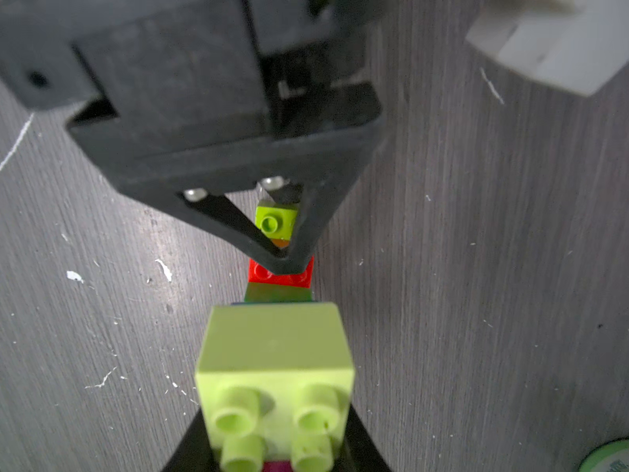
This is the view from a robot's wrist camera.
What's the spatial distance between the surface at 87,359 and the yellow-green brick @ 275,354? 20.2 cm
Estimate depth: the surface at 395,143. 15.7 cm
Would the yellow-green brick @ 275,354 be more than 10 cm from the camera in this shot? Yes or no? No
